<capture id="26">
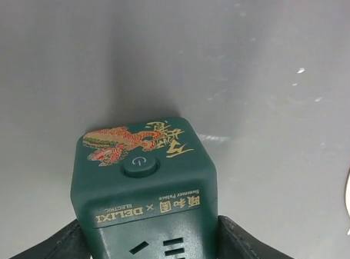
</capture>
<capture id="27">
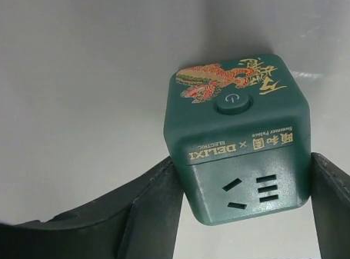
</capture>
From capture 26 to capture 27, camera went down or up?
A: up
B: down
B: down

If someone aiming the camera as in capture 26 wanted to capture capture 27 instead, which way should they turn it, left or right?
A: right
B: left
B: left

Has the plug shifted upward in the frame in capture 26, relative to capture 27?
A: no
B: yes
A: no

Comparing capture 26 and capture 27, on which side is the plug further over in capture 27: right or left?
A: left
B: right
B: right

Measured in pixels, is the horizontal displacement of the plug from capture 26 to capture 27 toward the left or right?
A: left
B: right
B: right

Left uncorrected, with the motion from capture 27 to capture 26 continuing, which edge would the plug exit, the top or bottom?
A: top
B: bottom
B: bottom

